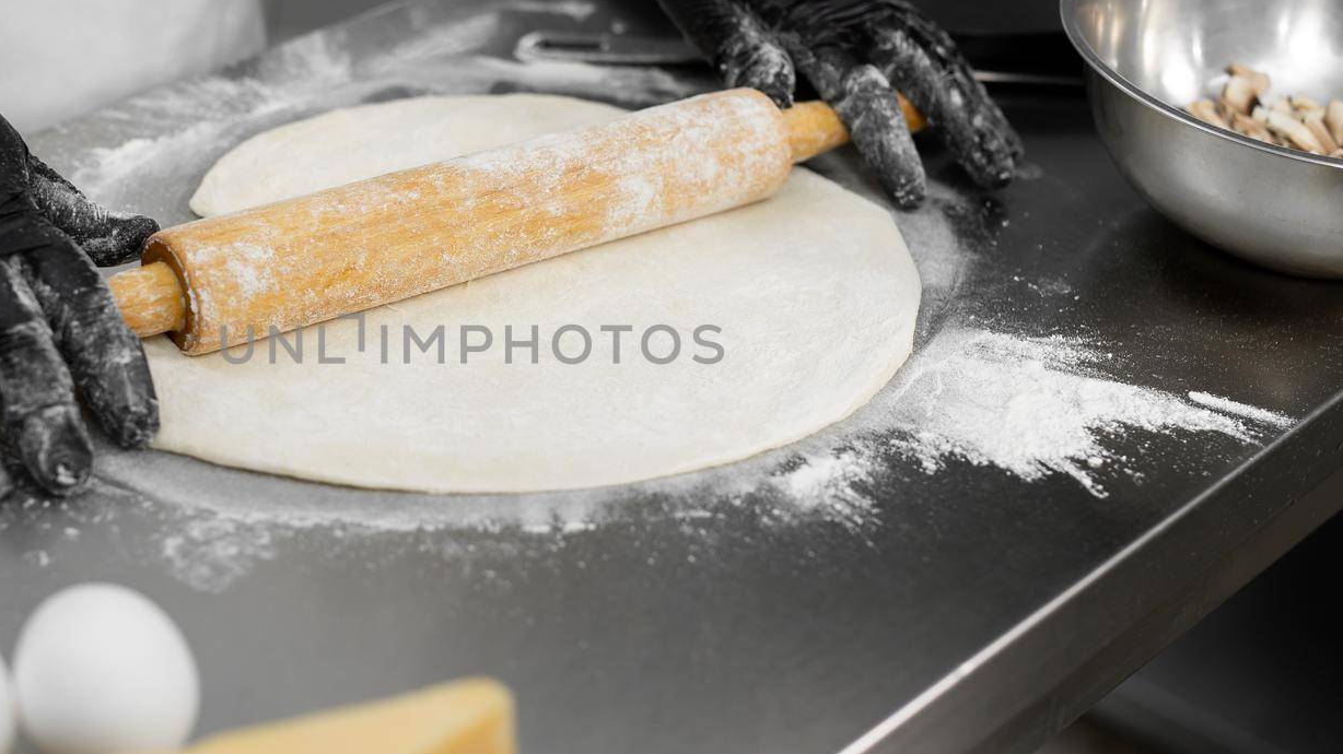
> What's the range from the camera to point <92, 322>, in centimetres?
~85.9 centimetres
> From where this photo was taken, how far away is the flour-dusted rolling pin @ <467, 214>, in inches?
~36.8 inches
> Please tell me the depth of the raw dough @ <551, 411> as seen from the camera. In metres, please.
~0.881 metres
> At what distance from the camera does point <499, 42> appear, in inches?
~45.8 inches
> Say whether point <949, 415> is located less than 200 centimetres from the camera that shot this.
Yes
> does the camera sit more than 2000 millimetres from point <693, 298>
No
